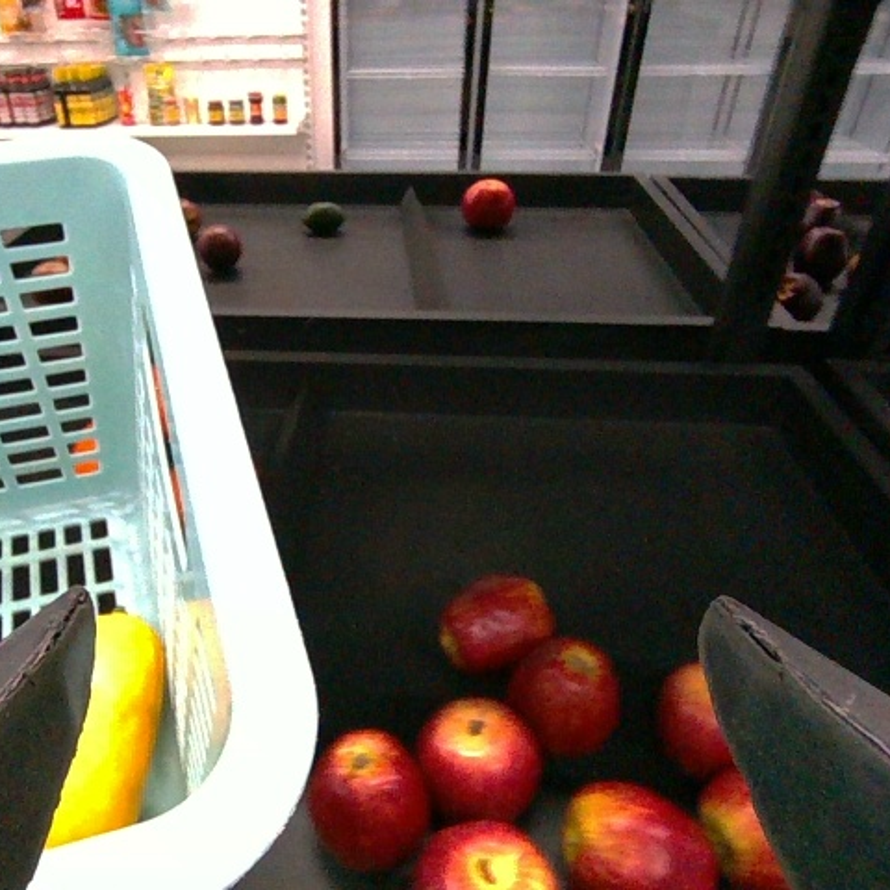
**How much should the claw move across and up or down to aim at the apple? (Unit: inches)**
right 3.3 inches, then down 13.2 inches

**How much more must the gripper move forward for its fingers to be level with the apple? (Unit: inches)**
9.2 inches

